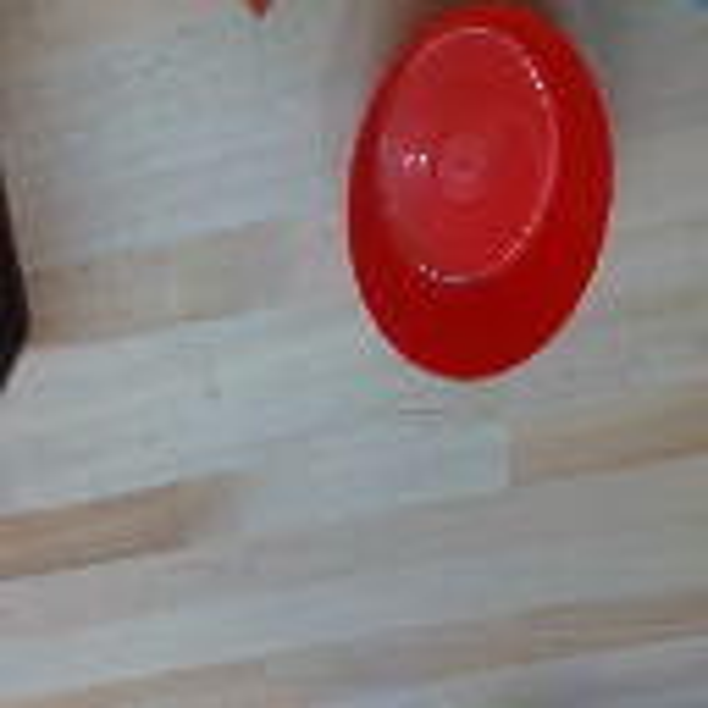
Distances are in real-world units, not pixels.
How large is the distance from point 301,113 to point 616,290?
0.183 m

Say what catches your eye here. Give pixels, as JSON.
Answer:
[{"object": "red bowl", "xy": [483, 190]}]

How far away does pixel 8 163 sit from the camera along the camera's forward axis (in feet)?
1.153

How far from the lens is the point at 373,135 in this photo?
340mm

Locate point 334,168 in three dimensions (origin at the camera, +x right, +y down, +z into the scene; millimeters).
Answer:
(-10, -71, 351)

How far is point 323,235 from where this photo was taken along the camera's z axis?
1.190ft

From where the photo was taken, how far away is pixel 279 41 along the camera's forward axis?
0.330 meters

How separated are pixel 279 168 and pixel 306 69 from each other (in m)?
0.040

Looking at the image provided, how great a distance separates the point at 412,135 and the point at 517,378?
12.1 cm

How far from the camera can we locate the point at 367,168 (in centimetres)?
34.4

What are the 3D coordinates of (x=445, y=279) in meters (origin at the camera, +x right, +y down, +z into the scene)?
(0.049, -0.030, 0.371)

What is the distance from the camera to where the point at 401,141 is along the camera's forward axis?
35.0 centimetres

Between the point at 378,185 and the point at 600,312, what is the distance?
13.4cm

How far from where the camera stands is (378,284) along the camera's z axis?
34.5 centimetres

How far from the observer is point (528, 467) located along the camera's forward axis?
41.0 cm
